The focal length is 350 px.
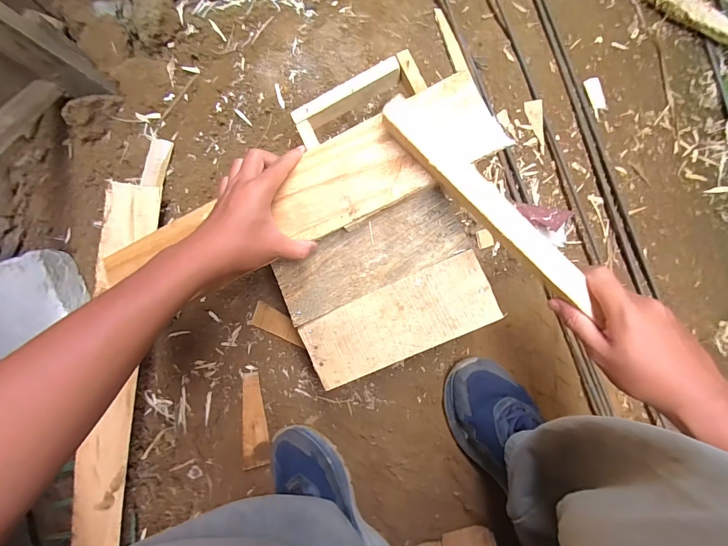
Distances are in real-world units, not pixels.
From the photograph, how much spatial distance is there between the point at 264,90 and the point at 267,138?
6.9 cm

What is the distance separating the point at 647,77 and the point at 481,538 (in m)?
0.742

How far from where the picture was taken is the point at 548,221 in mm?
501

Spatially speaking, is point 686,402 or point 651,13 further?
point 651,13

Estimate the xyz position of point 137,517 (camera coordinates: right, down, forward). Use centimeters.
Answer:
(-41.5, 44.6, 63.9)

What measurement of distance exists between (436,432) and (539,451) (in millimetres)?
193

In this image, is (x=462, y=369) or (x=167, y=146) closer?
(x=462, y=369)

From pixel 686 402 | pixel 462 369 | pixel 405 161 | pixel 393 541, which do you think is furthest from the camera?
pixel 393 541

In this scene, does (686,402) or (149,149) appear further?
(149,149)

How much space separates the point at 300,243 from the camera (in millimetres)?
377

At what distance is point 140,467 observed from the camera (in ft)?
2.110

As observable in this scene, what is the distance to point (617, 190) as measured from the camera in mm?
549

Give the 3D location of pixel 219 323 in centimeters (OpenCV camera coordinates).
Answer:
(-24.6, 8.6, 59.7)

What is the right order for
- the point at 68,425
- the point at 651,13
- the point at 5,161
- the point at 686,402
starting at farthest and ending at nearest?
1. the point at 5,161
2. the point at 651,13
3. the point at 686,402
4. the point at 68,425

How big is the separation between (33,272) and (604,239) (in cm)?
93.3

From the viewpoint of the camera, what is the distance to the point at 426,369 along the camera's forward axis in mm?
500

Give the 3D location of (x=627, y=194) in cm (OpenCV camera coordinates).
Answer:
(41.7, -12.4, 55.4)

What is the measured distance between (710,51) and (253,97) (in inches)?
28.71

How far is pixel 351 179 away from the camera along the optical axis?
1.275ft

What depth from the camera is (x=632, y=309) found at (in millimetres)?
304

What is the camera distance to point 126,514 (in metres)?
0.634

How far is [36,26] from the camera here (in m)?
0.510

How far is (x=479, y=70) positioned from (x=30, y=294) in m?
0.814
